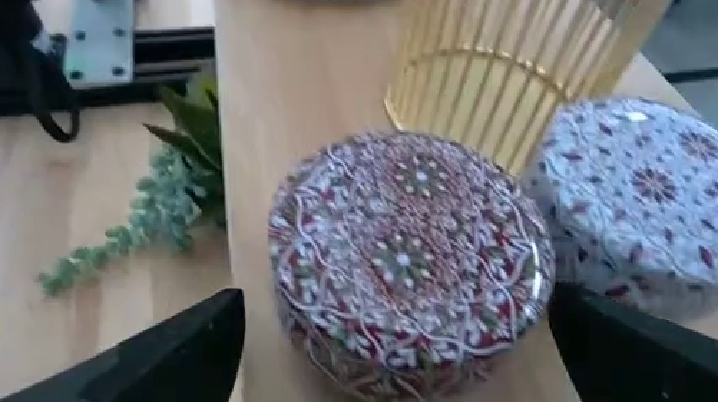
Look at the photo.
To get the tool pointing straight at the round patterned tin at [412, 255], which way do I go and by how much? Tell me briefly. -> 0.0 in to the right and 0.7 in up, roughly.
